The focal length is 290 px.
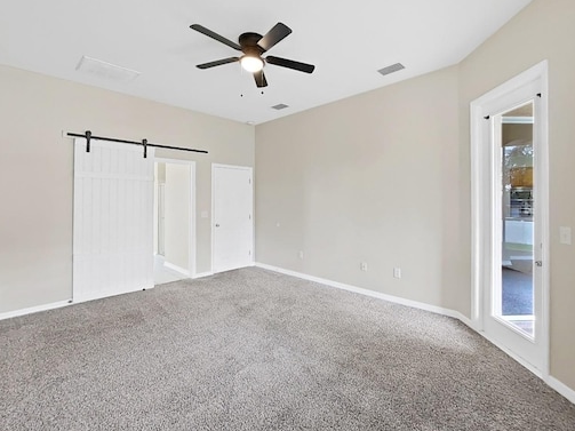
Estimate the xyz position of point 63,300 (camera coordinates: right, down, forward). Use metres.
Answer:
(-2.89, 1.07, 3.94)

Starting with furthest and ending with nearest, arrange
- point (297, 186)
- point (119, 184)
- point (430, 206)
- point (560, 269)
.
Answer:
point (297, 186)
point (119, 184)
point (430, 206)
point (560, 269)

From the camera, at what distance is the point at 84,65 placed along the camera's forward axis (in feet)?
11.0

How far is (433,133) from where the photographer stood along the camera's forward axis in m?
3.36

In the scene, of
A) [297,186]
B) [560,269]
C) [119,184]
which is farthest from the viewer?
[297,186]

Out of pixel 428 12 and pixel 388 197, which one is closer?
pixel 428 12

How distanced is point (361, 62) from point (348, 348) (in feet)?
9.97

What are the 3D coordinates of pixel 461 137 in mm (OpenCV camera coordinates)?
(1983, -894, 3095)

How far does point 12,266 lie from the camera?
3.57 m

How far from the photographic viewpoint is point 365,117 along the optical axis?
4071 millimetres

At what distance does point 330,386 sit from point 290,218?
337 cm

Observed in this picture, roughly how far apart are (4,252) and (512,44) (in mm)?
5695

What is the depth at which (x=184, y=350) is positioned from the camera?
9.02 ft

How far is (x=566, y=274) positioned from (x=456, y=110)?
2.04 meters

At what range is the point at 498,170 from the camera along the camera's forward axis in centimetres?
269

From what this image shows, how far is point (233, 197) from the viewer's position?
5.70 m

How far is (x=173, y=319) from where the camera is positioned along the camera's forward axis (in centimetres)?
345

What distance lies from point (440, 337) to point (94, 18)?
14.3 feet

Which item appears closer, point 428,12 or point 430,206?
point 428,12

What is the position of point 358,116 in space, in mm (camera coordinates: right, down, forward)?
(1078, -1512, 4159)

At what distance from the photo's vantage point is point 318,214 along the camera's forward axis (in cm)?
482

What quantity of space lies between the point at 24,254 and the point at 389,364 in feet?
14.0

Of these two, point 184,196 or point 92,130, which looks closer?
point 92,130
